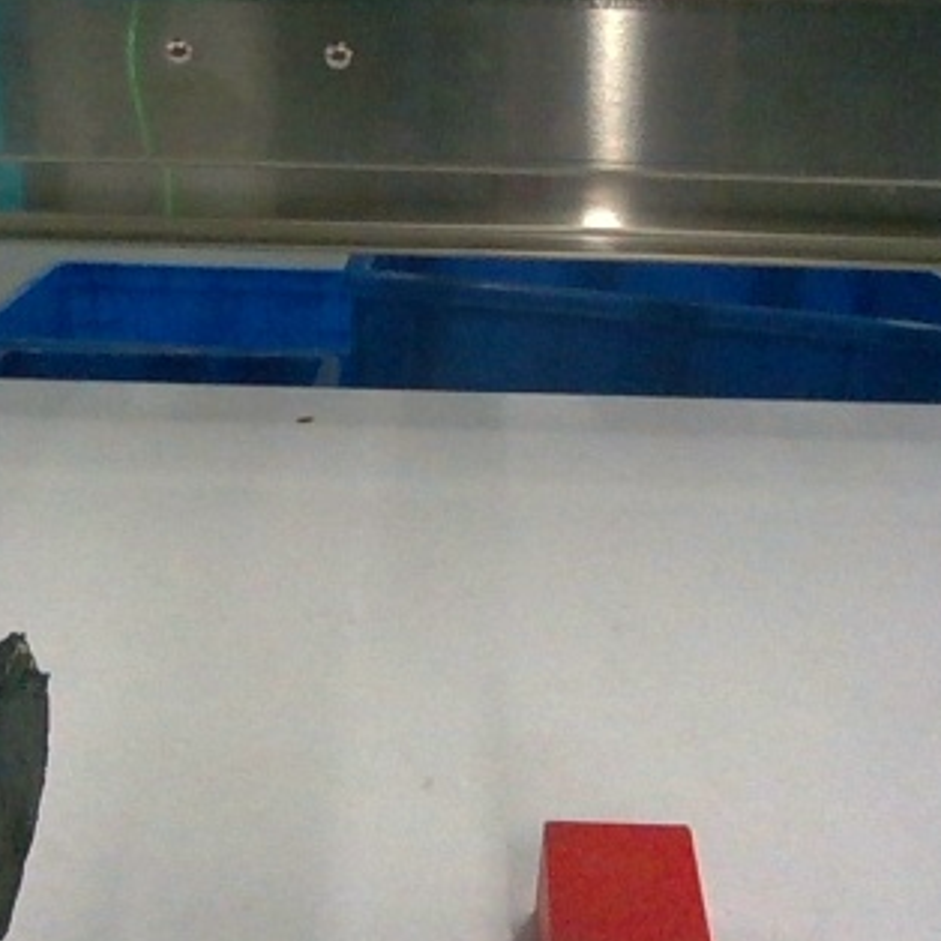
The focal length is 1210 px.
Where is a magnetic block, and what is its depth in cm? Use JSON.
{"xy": [624, 930], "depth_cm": 26.1}
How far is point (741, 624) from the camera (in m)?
0.400
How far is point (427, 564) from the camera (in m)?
0.422
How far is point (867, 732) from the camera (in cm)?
35.8
